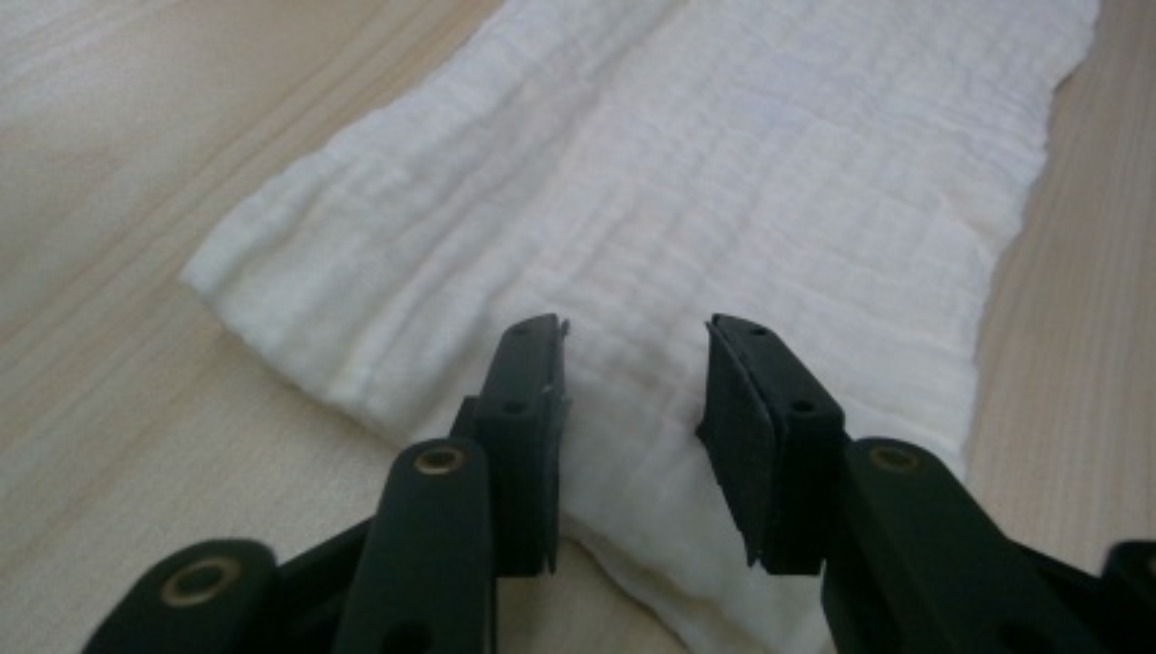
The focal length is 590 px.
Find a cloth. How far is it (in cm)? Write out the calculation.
Position in the image: (663, 162)
Edge pixels: (470, 43), (973, 379)
Size in pixels = sqrt((973 - 470)^2 + (379 - 43)^2) = 605 px
True size ≈ 14.6 cm
Distance from the camera = focal length * true size / size in pixels = 590 * 14.6 / 605 = 14.2 cm
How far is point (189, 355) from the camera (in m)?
0.106
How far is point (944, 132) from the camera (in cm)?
17.6
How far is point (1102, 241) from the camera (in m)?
0.174
